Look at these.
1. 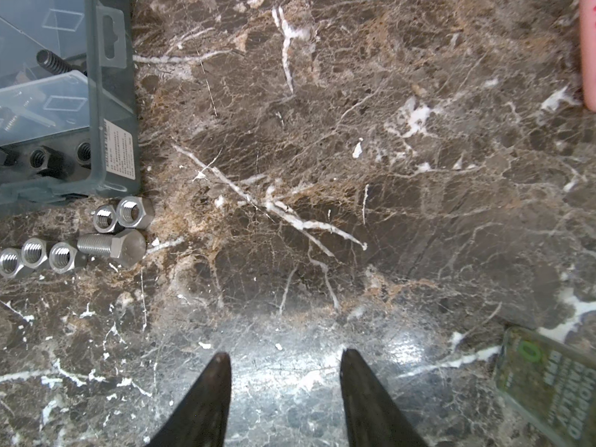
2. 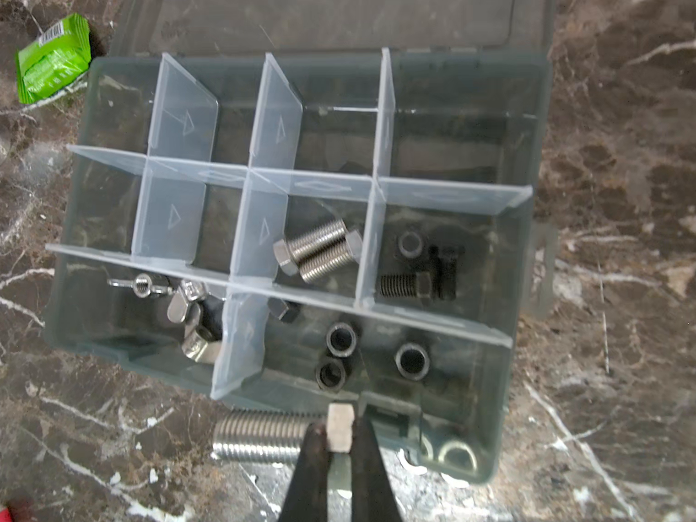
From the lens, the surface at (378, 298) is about 20 centimetres away.
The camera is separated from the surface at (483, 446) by 15 centimetres.
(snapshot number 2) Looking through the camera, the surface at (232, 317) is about 18 centimetres away.
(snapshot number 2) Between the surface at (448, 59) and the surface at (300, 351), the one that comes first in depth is the surface at (448, 59).
